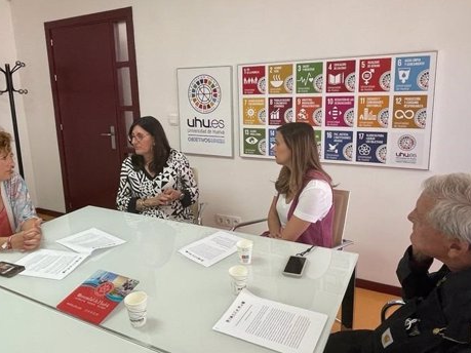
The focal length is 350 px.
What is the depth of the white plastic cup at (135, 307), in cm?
108.4
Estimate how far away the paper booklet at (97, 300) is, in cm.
125.4
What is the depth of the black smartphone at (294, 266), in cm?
141.7
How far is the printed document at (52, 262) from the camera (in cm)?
152.0
